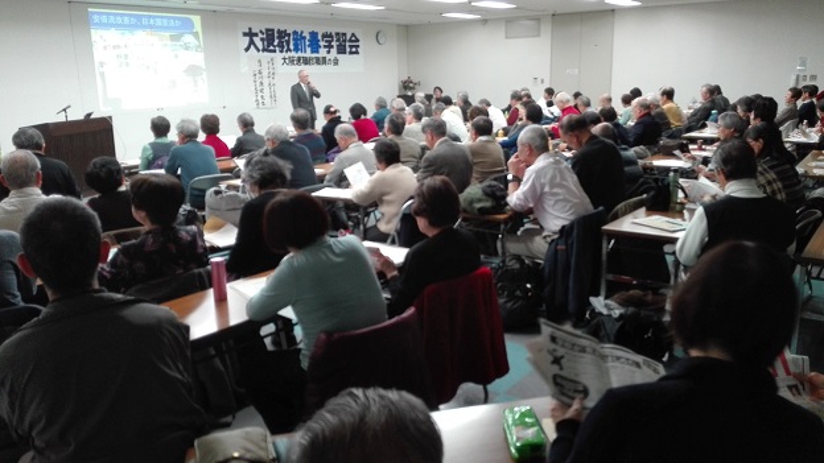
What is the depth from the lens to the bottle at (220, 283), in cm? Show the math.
Edge pixels: (217, 258), (221, 302)
Real size parallel to the image plane ≈ 18.8 cm
Apparent size = √((221 − 217)² + (302 − 258)²) = 44 px
Focal length ≈ 590 px
Distance from the camera = focal length × real size / apparent size = 590 × 18.8 / 44 = 252.1 cm
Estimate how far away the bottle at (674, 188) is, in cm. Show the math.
Edge pixels: (673, 169), (674, 212)
Real size parallel to the image plane ≈ 27.1 cm
Apparent size = √((674 − 673)² + (212 − 169)²) = 43 px
Distance from the camera = focal length × real size / apparent size = 590 × 27.1 / 43 = 371.8 cm
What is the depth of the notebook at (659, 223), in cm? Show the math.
Edge pixels: (634, 219), (684, 229)
Real size parallel to the image plane ≈ 30.3 cm
Apparent size = √((684 − 634)² + (229 − 219)²) = 51 px
Distance from the camera = focal length × real size / apparent size = 590 × 30.3 / 51 = 350.5 cm
